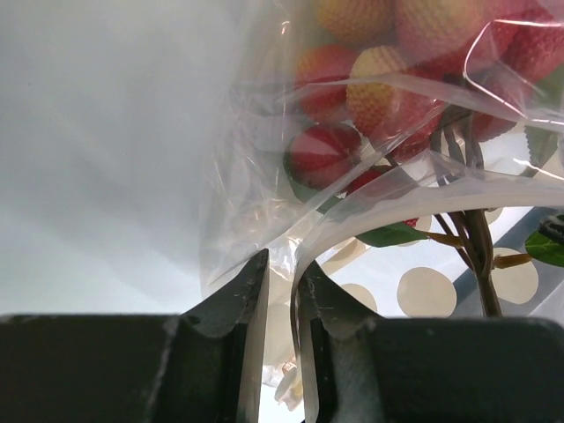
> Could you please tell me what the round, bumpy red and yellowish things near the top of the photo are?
They look like lychees, a fruit with bumpy skin.
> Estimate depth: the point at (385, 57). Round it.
approximately 14 centimeters
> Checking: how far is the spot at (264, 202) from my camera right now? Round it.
approximately 17 centimeters
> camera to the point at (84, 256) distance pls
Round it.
approximately 15 centimeters
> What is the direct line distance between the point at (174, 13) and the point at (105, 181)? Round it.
approximately 7 centimeters
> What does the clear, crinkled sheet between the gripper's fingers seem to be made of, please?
Thin, transparent plastic
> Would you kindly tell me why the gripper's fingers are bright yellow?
They aren't yellow; they're black.
